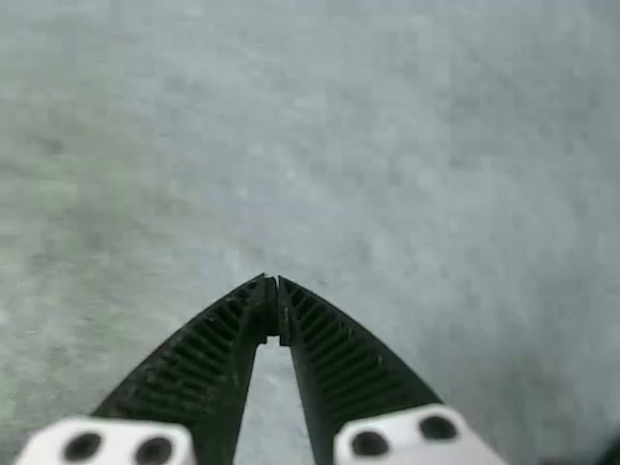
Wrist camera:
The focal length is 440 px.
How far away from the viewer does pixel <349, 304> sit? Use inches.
10 in
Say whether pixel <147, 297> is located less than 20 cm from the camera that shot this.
no
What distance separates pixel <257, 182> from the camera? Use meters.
0.23 m
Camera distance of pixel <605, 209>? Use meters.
0.23 m
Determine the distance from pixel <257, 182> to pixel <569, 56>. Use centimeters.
16 cm
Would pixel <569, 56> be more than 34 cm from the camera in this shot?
no
